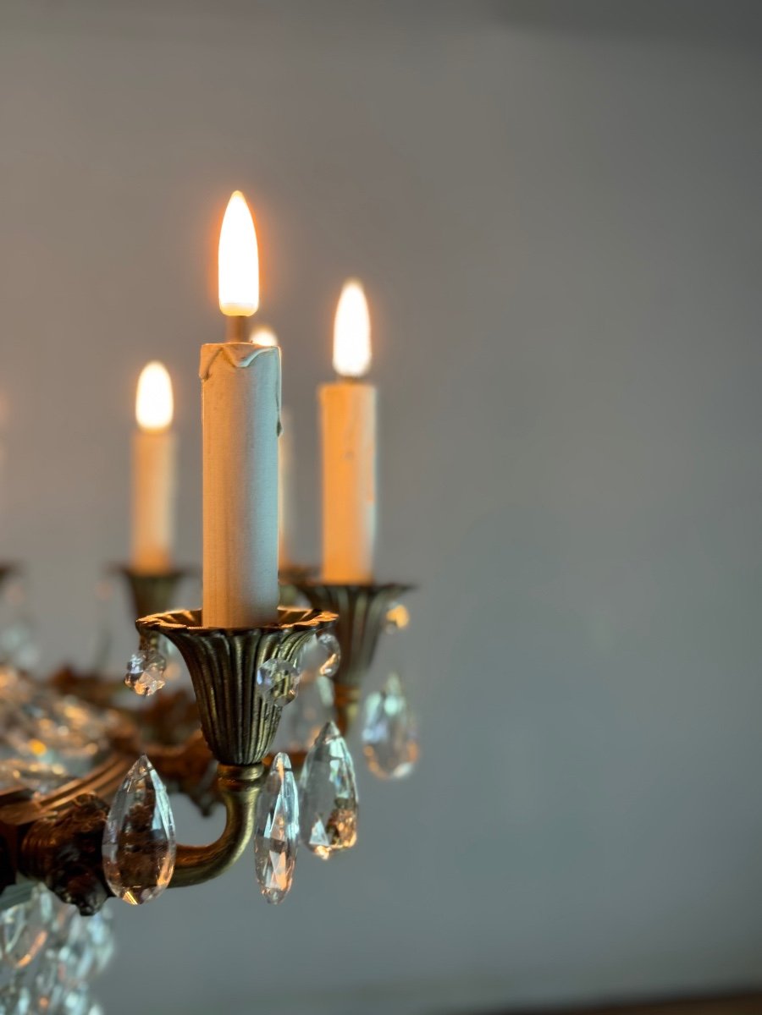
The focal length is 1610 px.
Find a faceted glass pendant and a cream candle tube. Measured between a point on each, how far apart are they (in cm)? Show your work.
Faceted glass pendant: pixel (139, 836), depth ≈ 53.9 cm
Cream candle tube: pixel (350, 447), depth ≈ 67.8 cm
Offset in the image plane ≈ 15.1 cm
Depth offset = 67.8 − 53.9 = 13.9 cm
Total distance = √(offset in the image plane² + depth offset²) = √(15.1² + 13.9²) = 20.5 cm
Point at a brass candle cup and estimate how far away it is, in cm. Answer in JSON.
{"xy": [354, 631], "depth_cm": 67.0}
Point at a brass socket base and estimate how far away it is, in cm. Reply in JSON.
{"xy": [234, 673], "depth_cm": 53.6}
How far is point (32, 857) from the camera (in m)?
0.594
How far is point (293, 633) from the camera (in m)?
0.538
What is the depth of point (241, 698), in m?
0.540
